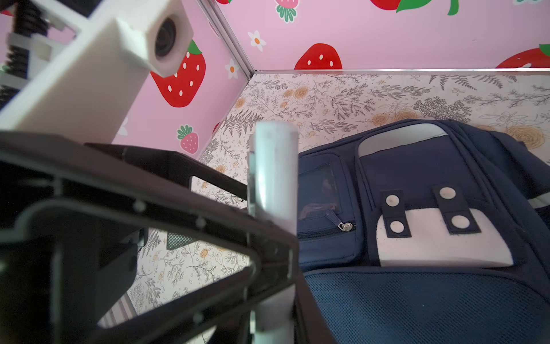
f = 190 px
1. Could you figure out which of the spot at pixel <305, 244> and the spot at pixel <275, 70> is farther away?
The spot at pixel <275, 70>
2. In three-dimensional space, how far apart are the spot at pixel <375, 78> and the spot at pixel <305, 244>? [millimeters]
Roughly 384 millimetres
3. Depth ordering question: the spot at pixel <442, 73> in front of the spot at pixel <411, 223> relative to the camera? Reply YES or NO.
NO
